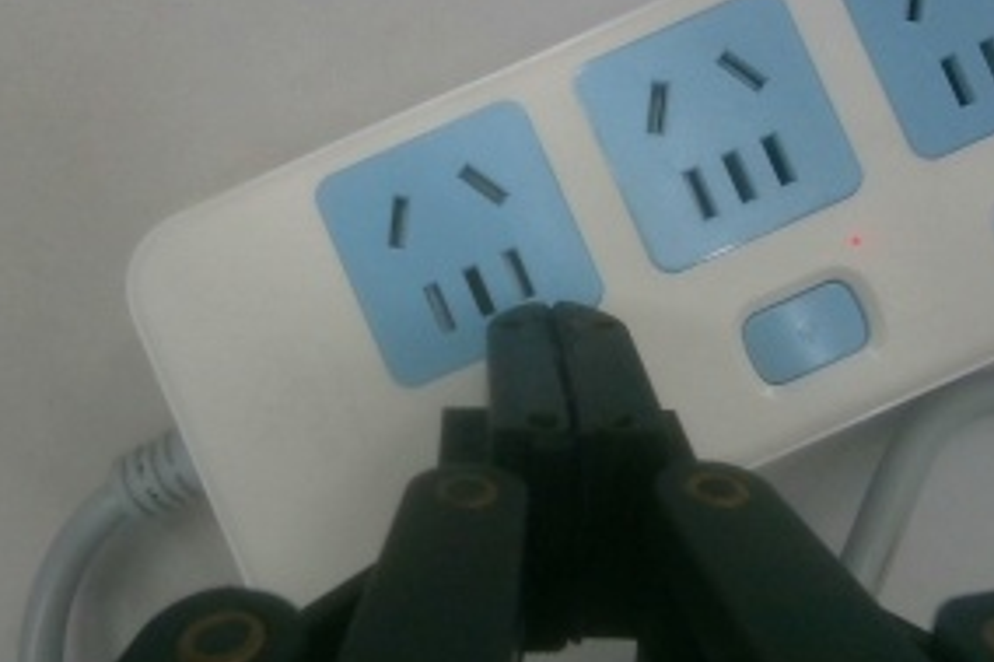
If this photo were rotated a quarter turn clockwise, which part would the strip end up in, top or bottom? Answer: Top
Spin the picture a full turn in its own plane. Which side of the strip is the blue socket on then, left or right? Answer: Right
